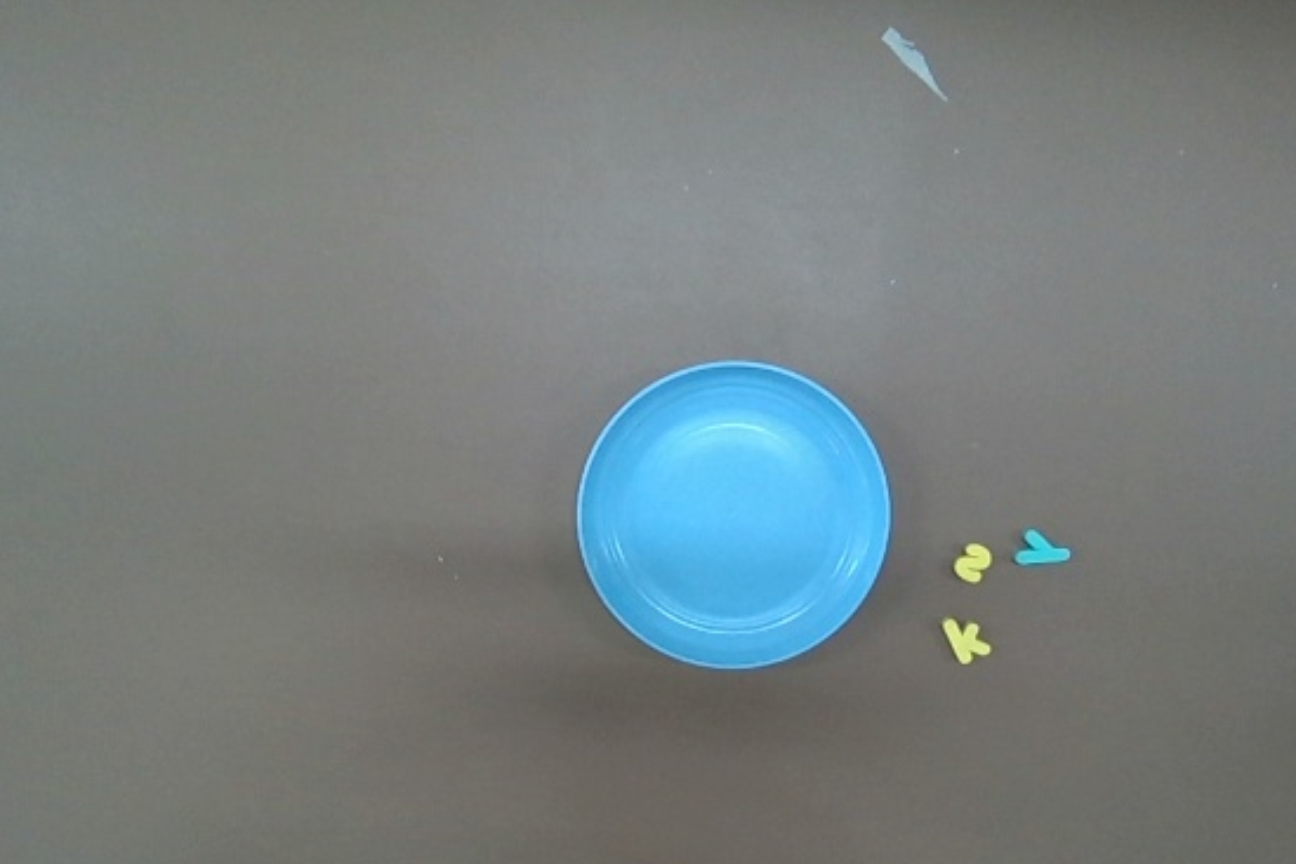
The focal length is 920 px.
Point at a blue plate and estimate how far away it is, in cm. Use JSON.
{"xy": [734, 514], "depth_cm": 59.7}
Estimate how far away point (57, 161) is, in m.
0.580
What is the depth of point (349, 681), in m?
0.636
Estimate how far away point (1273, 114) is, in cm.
54.4
